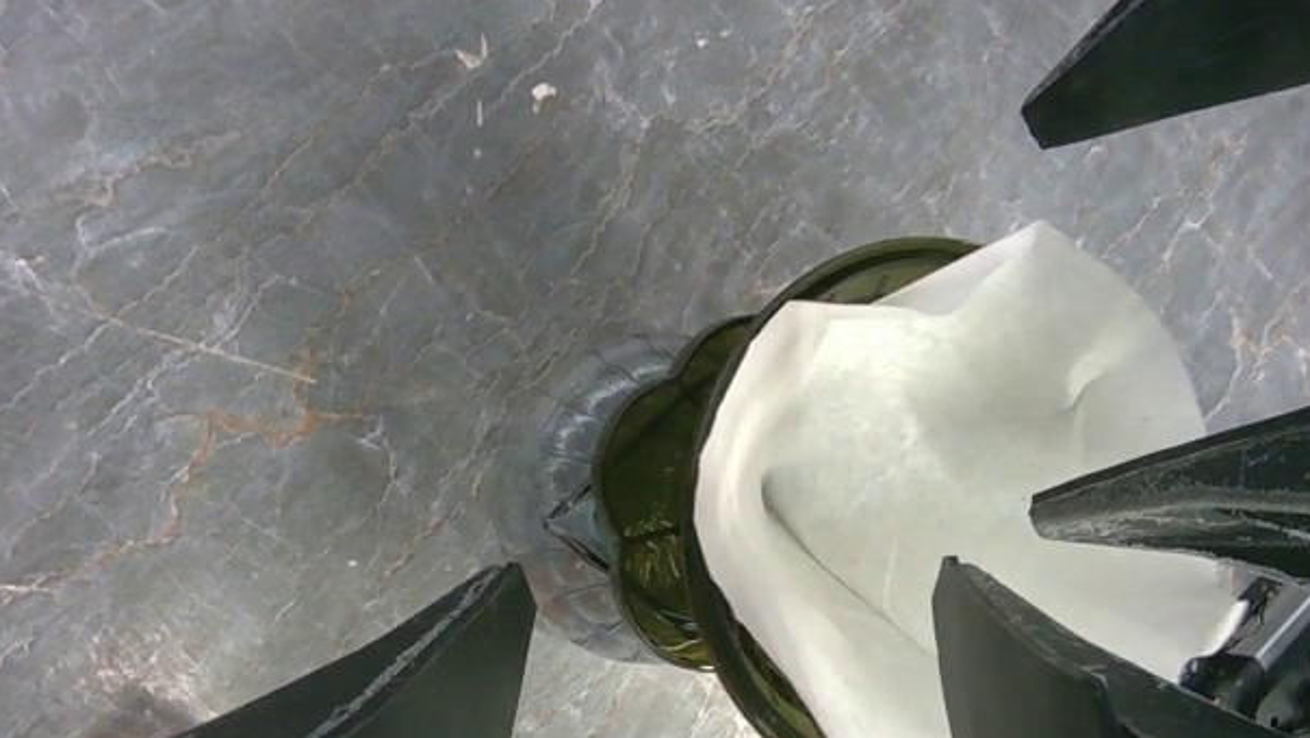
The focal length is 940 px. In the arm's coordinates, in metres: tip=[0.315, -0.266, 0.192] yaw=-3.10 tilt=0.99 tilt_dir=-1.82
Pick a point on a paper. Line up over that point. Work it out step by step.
Paper: pixel (920, 406)
Going straight down, the gripper lands at: (730, 585)
Error right in the image ≈ 0.033 m
Error up in the image ≈ 0.030 m
Image right, in the arm's axes = (cos(yaw), sin(yaw)) = (cos(-3.10), sin(-3.10)) = (-0.999, -0.042)
Image up, in the arm's axes = (-sin(yaw), cos(yaw)) = (0.042, -0.999)
Move = error right × image right + error up × image up = 0.033 × (-0.999, -0.042) + 0.030 × (0.042, -0.999) = (-0.032, -0.031) m
New position = tip + move = (0.315, -0.266) + (-0.032, -0.031) = (0.283, -0.297) m
Distance to move = √((-0.032)² + (-0.031)²) = 0.045 m
Lined up already (within 0.02 m)? 0.045 ≥ 0.02, so no
